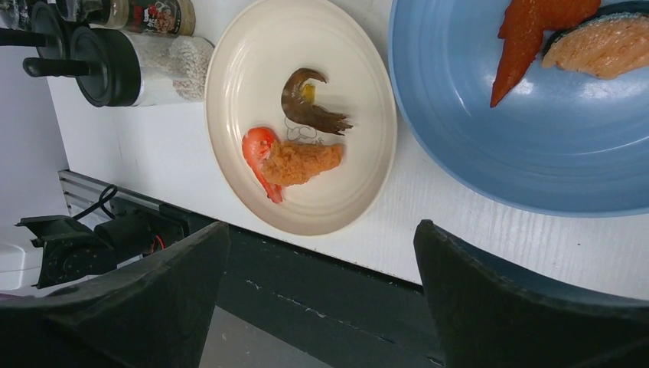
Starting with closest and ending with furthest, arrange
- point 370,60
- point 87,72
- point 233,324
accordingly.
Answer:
point 370,60
point 87,72
point 233,324

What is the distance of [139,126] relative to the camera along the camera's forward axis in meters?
0.447

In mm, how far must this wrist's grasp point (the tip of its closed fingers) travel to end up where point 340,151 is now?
129

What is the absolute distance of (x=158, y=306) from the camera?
3.40 inches

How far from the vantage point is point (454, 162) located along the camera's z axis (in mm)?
213

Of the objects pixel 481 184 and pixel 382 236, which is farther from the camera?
pixel 382 236

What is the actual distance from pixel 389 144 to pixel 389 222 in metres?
0.074

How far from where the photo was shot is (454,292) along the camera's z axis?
0.105 metres

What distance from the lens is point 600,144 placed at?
0.184 metres

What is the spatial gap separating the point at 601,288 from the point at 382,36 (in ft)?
0.727

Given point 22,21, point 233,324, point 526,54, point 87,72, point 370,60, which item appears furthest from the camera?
point 233,324

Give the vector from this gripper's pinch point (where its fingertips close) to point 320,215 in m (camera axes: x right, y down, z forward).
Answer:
(-0.003, 0.008, 0.153)

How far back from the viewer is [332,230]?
27.9 centimetres

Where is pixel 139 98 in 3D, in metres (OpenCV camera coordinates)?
(-0.158, -0.075, 0.280)

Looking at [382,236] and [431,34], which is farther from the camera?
[382,236]

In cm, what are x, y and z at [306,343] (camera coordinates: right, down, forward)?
(-2.1, 17.9, 37.8)

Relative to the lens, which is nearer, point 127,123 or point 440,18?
point 440,18

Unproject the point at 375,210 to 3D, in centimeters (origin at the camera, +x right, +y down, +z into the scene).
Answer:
(4.3, 2.0, 28.1)

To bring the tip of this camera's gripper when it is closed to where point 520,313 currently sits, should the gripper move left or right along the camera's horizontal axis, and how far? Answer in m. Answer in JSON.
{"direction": "right", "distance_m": 0.043}

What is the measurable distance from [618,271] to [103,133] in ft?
2.041

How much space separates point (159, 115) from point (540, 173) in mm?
411

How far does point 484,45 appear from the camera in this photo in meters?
0.202

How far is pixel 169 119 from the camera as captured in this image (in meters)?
0.406

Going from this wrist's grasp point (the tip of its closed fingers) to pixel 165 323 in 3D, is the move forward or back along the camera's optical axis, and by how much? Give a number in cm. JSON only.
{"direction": "back", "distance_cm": 5.9}

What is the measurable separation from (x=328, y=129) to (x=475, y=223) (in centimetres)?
13.3

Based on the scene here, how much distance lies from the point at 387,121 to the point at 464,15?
0.081m

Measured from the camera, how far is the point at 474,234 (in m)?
0.242
